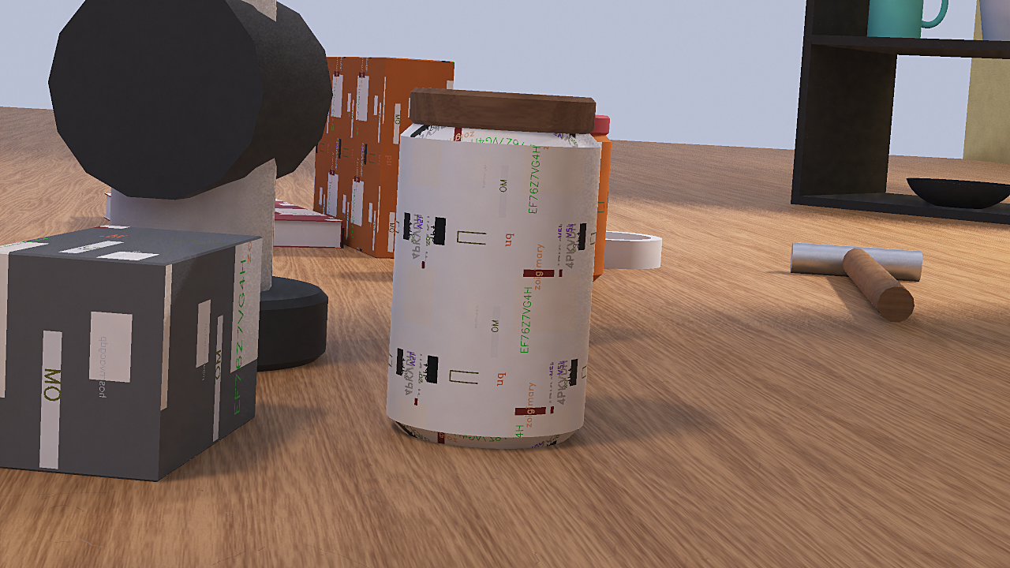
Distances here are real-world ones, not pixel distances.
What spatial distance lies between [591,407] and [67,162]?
189.0 centimetres

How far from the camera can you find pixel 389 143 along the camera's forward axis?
4.604ft

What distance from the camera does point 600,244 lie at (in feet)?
4.347

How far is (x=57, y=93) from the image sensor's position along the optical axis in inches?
32.49

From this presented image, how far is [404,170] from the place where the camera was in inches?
27.48

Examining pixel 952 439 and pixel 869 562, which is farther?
pixel 952 439

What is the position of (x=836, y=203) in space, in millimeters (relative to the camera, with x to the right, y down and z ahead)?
(484, -118, 2510)

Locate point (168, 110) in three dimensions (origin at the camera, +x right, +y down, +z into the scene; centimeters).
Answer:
(-16.0, -8.2, 81.6)

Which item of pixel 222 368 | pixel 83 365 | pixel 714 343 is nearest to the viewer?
pixel 83 365

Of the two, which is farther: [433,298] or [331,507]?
[433,298]

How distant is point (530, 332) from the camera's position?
68.3cm

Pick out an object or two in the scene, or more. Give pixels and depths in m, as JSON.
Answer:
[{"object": "hammer", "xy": [865, 272], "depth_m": 1.307}, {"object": "jar", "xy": [493, 268], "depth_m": 0.677}]

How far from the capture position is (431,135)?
68.3 cm

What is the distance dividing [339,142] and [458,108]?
0.867 m

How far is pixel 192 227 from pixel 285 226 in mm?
620

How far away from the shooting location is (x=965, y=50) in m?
2.408

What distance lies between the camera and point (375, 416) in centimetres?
74.4

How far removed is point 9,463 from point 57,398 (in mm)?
30
